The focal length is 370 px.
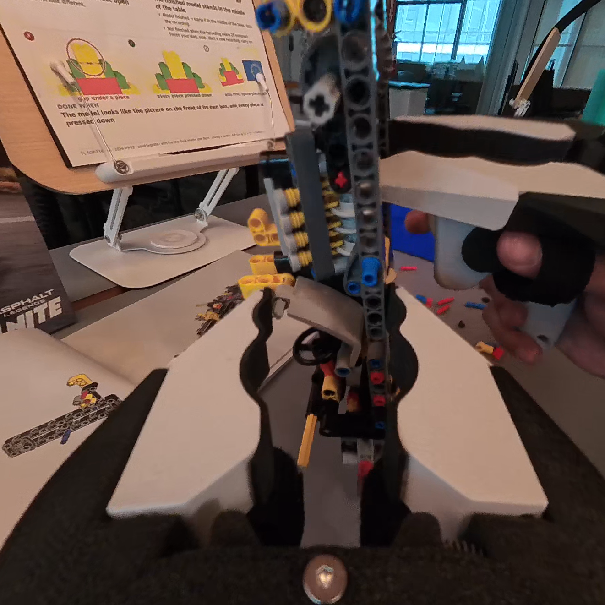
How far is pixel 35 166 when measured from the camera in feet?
1.117

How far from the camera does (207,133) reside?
1.448 ft

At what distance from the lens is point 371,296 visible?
5.06 inches

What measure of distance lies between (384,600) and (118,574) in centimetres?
3.8

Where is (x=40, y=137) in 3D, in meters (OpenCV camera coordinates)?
(-0.217, -0.137, 0.342)

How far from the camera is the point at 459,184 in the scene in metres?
0.129

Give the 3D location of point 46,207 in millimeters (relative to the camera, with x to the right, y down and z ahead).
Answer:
(-1120, -415, 1788)

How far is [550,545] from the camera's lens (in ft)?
0.169

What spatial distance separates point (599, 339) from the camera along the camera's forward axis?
0.174 m

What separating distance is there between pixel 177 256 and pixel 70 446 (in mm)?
310

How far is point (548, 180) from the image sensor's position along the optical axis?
12.6cm

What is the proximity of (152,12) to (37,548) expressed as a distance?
0.493 meters

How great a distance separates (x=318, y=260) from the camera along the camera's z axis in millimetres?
127

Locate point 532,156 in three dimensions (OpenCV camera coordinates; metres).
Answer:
(0.104, -0.064, 0.159)

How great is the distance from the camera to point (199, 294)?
1.412 feet
